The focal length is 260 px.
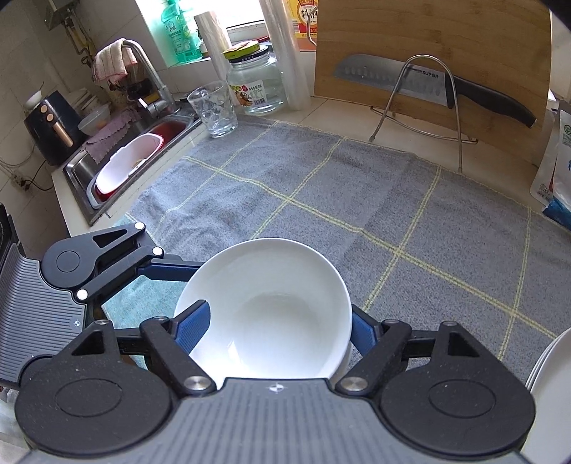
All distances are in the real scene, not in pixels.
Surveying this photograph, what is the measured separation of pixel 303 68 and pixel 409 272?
39.1 centimetres

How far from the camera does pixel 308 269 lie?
0.472ft

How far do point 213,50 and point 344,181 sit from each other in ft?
1.334

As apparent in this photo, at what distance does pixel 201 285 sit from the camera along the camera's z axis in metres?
0.159

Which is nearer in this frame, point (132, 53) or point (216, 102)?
point (216, 102)

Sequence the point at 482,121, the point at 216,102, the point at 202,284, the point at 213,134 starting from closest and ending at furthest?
the point at 202,284
the point at 482,121
the point at 216,102
the point at 213,134

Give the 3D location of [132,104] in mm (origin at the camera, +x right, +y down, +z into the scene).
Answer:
(-574, -570, 867)

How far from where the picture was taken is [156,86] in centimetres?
59.8

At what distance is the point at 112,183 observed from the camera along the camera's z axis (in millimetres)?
594

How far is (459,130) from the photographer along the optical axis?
25.6 cm

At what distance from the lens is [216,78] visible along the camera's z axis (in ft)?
2.054

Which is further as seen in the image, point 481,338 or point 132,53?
point 132,53

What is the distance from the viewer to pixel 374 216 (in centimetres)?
28.0

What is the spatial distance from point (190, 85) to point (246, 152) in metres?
0.521

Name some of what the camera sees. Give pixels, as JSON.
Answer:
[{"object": "glass", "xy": [212, 108]}]

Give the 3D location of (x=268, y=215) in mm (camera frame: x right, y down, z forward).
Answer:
(-7, -35, 321)

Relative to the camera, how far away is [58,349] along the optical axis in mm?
98

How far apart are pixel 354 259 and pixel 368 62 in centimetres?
27.0
